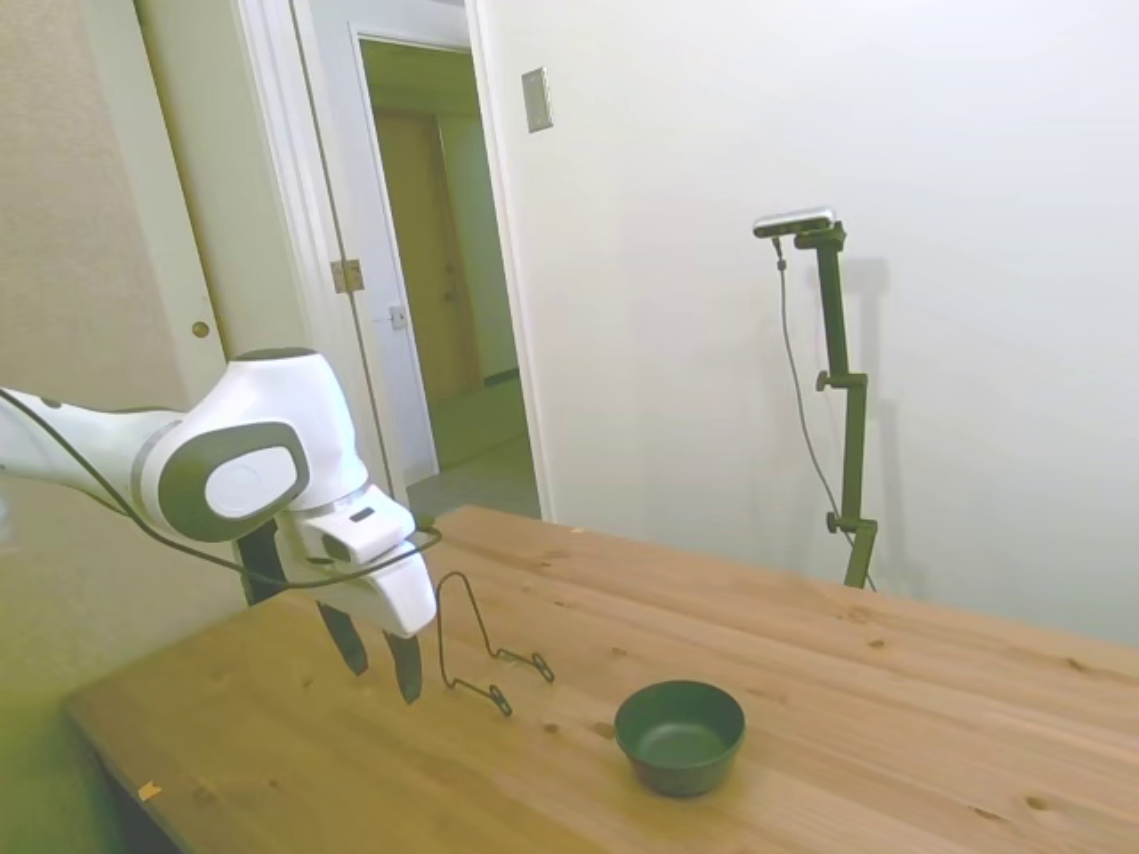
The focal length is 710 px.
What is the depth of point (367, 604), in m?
0.63
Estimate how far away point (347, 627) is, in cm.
71.9
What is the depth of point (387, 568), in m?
0.59
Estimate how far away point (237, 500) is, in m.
0.52
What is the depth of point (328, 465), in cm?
59.6
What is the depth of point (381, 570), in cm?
58.9
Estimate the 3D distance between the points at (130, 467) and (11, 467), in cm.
7.4
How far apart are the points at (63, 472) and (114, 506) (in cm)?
4.8
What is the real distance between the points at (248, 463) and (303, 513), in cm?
8.9
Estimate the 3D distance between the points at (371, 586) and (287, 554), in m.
0.13
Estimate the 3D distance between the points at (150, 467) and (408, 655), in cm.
28.0
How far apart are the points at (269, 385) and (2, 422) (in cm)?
17.7
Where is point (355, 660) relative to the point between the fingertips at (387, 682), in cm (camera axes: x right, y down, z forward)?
-3.7, -1.6, 1.6
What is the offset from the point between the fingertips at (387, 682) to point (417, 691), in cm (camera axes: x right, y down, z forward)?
3.7, -0.2, -3.0
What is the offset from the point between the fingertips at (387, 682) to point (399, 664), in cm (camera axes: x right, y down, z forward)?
2.7, -3.8, -5.8
